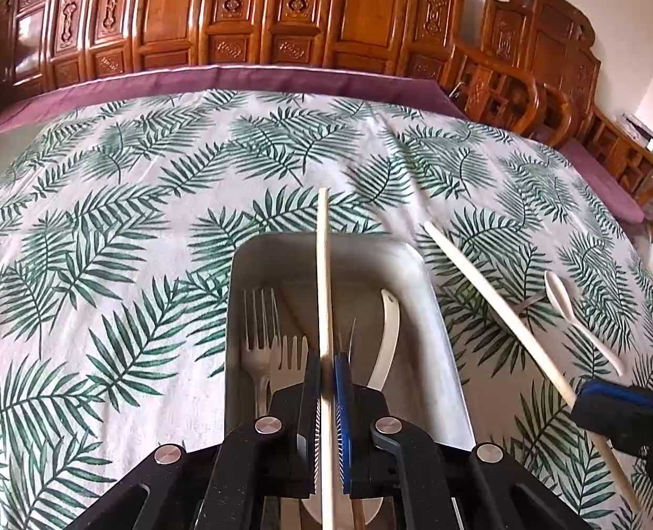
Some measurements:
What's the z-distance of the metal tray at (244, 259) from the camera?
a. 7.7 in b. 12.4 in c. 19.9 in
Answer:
a. 7.7 in
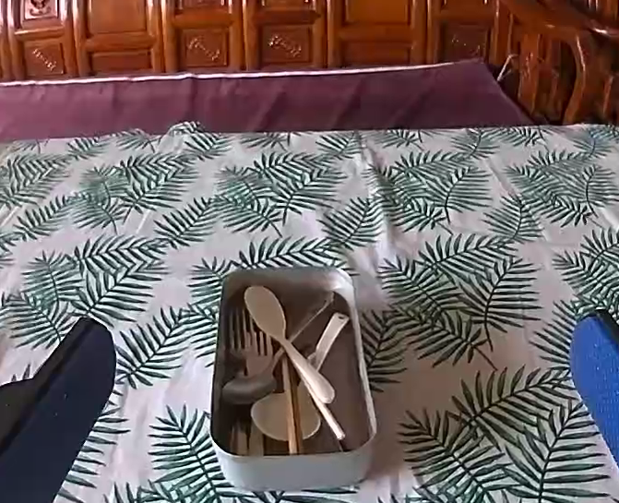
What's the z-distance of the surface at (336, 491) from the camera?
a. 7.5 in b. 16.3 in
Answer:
b. 16.3 in
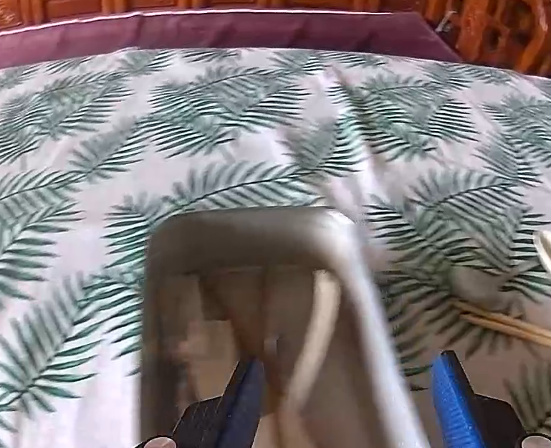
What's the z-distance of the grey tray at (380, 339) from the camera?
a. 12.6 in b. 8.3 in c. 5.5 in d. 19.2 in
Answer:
b. 8.3 in
